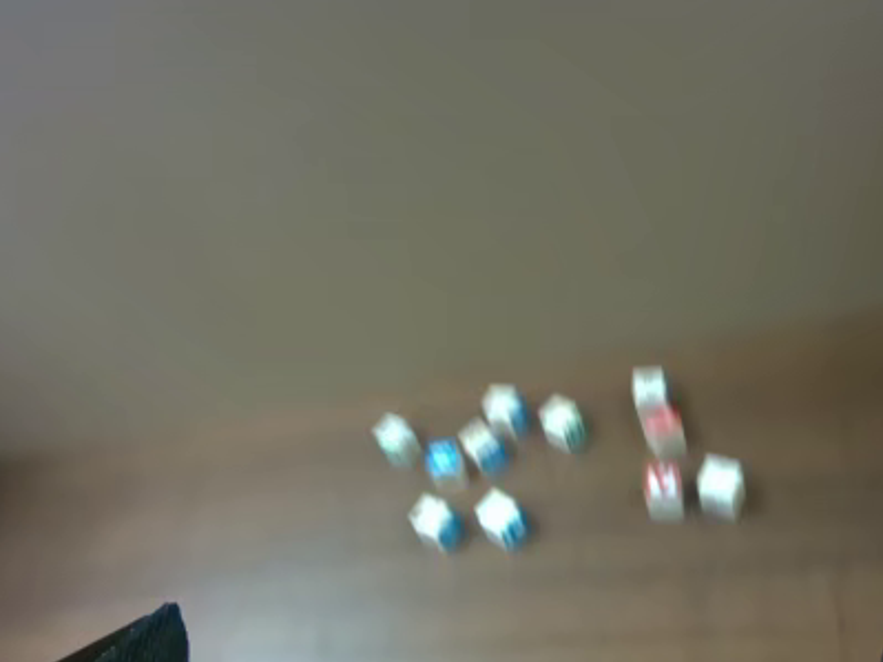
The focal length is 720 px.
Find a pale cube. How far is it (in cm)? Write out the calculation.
Location: (563, 421)
Edge pixels: (549, 398), (575, 450)
Size in pixels = √((575 - 549)² + (450 - 398)²) = 58 px
Real size ≈ 5.8 cm
Distance = focal length · real size / size in pixels = 720 · 5.8 / 58 = 72.0 cm
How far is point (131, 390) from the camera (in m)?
0.905
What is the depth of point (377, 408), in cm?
85.3
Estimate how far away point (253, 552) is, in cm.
75.2
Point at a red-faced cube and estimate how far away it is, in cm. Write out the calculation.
Location: (660, 472)
Edge pixels: (663, 461), (663, 519)
Size in pixels = 519 - 461 = 58 px
Real size ≈ 5.1 cm
Distance = focal length · real size / size in pixels = 720 · 5.1 / 58 = 63.3 cm
